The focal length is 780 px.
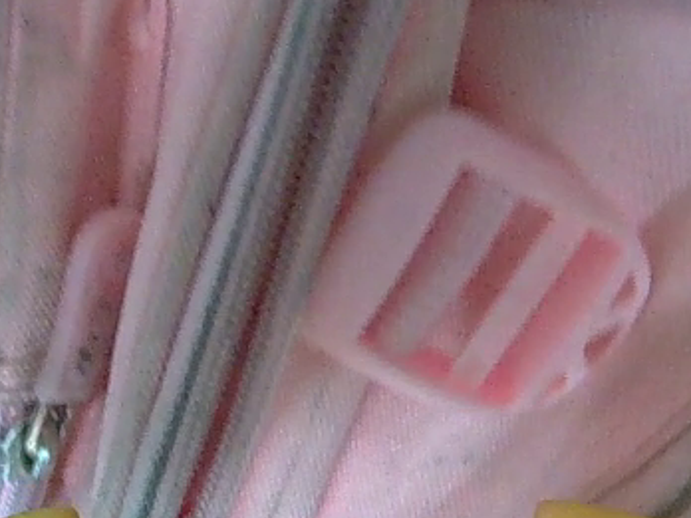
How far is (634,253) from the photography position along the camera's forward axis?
95mm

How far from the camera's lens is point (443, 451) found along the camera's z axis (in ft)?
0.368

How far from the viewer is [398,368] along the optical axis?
0.339 feet

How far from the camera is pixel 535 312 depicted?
0.099m

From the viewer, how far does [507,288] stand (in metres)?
0.099

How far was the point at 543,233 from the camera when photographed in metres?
0.095

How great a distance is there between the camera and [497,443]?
0.109m

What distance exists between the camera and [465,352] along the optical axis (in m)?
0.102
